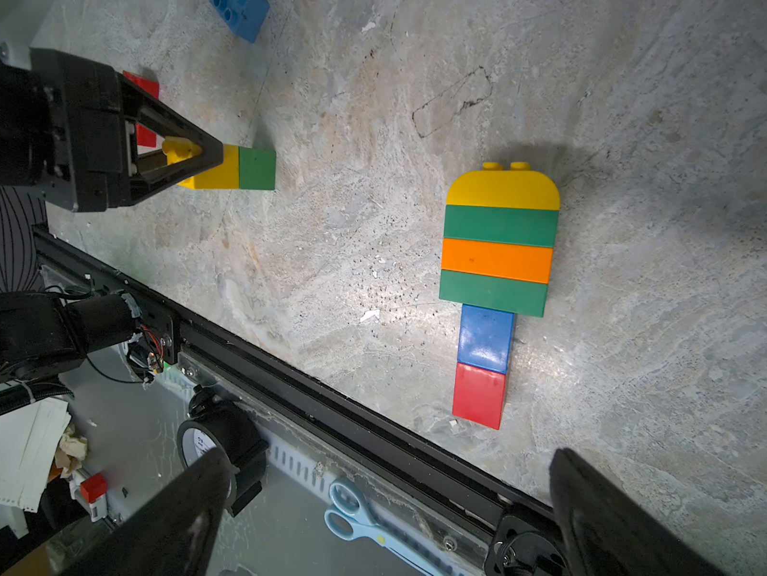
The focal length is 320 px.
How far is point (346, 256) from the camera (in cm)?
28.1
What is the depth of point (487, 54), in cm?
20.3
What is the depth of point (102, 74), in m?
0.16
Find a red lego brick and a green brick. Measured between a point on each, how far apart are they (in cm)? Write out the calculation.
Red lego brick: at (480, 385), depth ~ 21.4 cm
Green brick: at (503, 294), depth ~ 19.6 cm
Gap across the image ~ 5.6 cm
Depth gap = 21.4 - 19.6 = 1.8 cm
Total distance = sqrt(gap across the image**2 + depth gap**2) = sqrt(5.6**2 + 1.8**2) = 5.9 cm
